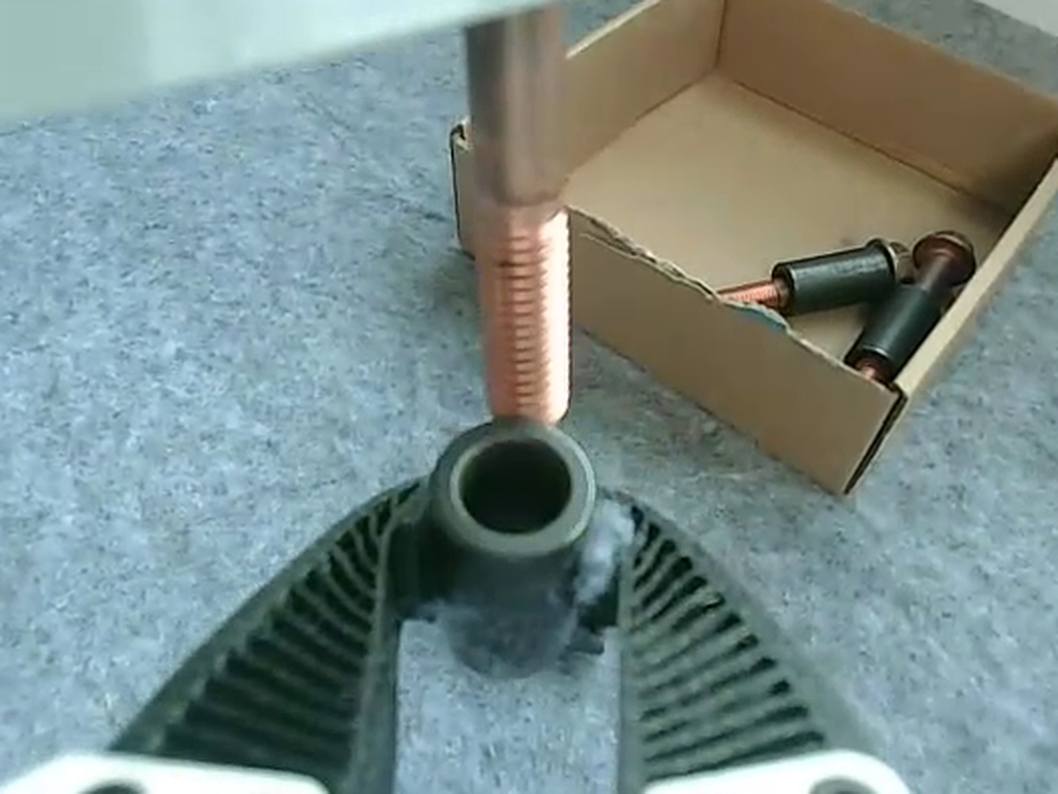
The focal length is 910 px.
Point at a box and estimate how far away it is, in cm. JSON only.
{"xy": [752, 125], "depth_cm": 36.1}
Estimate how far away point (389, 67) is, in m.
0.381
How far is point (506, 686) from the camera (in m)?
0.215
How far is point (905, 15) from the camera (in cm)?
42.7
